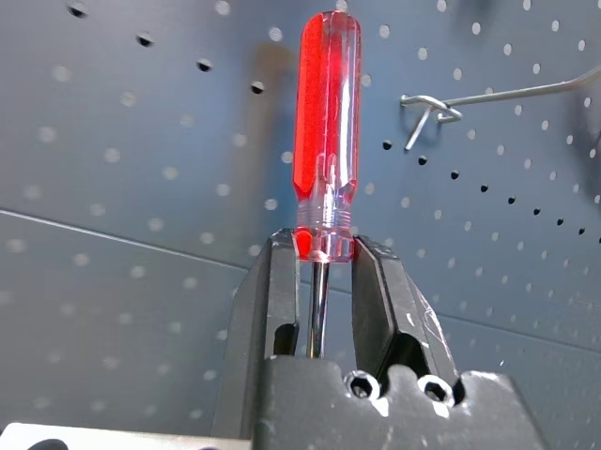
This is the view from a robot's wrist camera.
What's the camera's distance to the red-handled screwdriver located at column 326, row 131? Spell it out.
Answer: six inches
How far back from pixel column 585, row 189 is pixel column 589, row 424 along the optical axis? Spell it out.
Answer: two inches
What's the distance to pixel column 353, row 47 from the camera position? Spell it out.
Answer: six inches
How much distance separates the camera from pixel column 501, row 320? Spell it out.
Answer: ten inches
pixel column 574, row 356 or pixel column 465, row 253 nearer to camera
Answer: pixel column 465, row 253
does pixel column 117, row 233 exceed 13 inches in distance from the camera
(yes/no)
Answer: no
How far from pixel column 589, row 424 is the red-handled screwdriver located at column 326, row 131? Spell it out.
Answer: fourteen inches
